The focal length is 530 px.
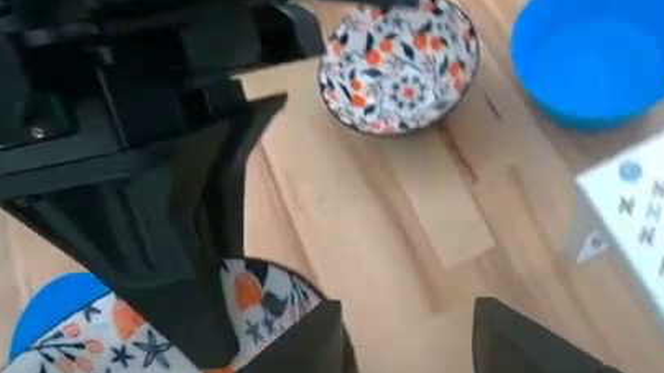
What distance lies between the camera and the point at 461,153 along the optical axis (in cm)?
41.8

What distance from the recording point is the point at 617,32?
39.3 centimetres

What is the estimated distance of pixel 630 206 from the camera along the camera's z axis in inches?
9.28

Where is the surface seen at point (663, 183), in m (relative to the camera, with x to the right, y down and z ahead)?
(0.151, -0.002, 0.234)

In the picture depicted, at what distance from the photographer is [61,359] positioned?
15.9 centimetres

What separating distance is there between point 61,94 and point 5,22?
0.017m

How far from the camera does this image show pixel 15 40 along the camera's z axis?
0.104 metres

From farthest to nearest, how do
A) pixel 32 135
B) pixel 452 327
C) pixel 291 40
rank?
pixel 452 327, pixel 291 40, pixel 32 135

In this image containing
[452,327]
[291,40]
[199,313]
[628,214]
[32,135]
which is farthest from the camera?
[452,327]

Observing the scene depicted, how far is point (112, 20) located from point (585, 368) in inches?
4.19

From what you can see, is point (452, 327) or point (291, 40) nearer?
point (291, 40)

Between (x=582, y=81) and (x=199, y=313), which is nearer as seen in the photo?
(x=199, y=313)

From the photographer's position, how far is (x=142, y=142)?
0.374 feet

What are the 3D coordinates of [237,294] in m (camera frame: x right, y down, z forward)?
(-0.027, 0.031, 0.151)

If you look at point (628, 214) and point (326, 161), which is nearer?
point (628, 214)

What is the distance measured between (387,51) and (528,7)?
4.52 inches

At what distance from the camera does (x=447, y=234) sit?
1.308ft

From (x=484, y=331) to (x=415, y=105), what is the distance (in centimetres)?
35.4

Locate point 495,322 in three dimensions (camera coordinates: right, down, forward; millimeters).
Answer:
(28, 24, 89)

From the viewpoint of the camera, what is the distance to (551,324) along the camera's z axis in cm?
35.2

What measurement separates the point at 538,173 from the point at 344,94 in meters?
0.162

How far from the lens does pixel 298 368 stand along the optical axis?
0.237 ft

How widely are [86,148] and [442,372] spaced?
316mm
